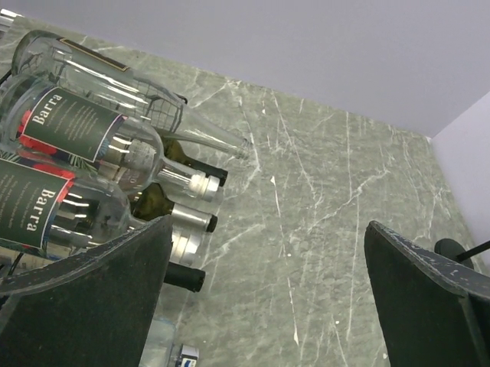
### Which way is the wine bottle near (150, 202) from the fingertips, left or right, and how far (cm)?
Estimate: 18.2 centimetres left.

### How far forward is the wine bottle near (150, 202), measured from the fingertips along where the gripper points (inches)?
Around 7.6 inches forward.

